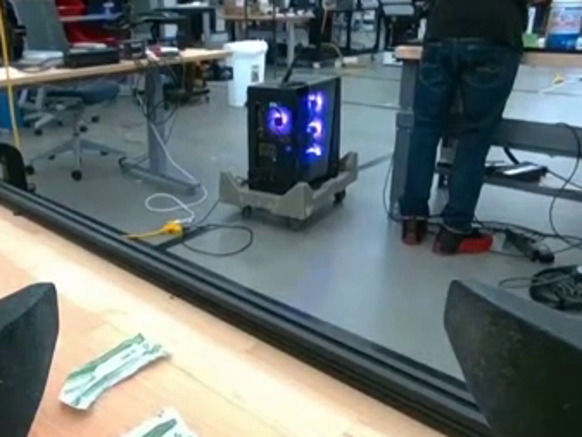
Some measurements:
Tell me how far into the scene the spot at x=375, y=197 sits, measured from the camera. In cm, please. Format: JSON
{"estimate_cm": 285}

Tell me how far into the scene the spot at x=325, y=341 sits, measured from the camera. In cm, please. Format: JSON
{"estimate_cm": 40}

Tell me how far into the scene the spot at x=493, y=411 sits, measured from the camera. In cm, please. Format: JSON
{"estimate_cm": 10}

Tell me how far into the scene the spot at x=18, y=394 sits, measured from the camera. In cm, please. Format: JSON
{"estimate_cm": 8}

